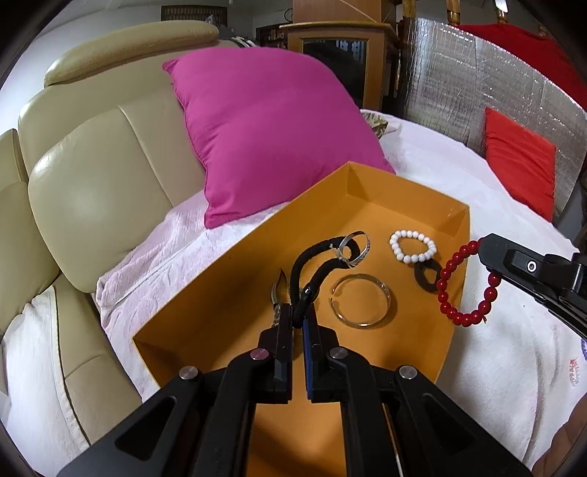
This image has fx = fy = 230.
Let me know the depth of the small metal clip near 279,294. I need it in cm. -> 22.6
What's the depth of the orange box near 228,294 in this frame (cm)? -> 21.7
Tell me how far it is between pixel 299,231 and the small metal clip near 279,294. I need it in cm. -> 9.1
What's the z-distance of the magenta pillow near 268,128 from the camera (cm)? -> 27.7
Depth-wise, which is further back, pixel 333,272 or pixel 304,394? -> pixel 333,272
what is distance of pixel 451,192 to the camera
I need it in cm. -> 42.1
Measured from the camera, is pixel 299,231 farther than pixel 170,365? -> Yes
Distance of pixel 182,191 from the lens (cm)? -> 33.3
